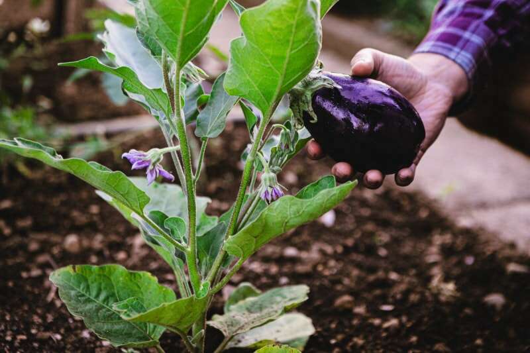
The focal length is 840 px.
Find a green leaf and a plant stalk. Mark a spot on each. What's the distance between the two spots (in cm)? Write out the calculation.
Green leaf: at (283, 218), depth ≈ 76.0 cm
Plant stalk: at (189, 183), depth ≈ 80.3 cm
Offset across the image ≈ 9.5 cm
Depth offset = 80.3 - 76.0 = 4.3 cm
Straight-line distance = √(offset across the image² + depth offset²) = √(9.5² + 4.3²) = 10.4 cm
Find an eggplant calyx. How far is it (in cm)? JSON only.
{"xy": [307, 95], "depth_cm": 81.2}
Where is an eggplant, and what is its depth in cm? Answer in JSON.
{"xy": [364, 123], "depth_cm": 84.3}
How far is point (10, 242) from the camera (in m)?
1.20
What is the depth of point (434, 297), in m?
1.13
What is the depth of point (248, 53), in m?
0.74
